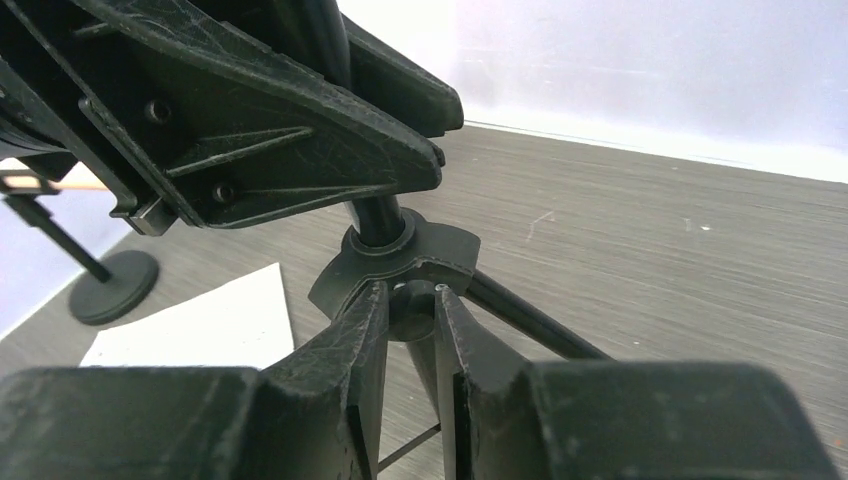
Measure the sideways offset of the thin tripod leg at pixel <487, 292> from the jaws. Answer in a sentence.
Answer:
The lateral shift required before the jaws line up with the thin tripod leg at pixel <487, 292> is 3.0 centimetres to the right.
Quick check: fingertips to the thin tripod leg at pixel <487, 292>, along the approach axis, how far? Answer in a sentence.
Answer:
Only counting the approach direction, the thin tripod leg at pixel <487, 292> is forward of the fingertip plane by 1.2 centimetres.
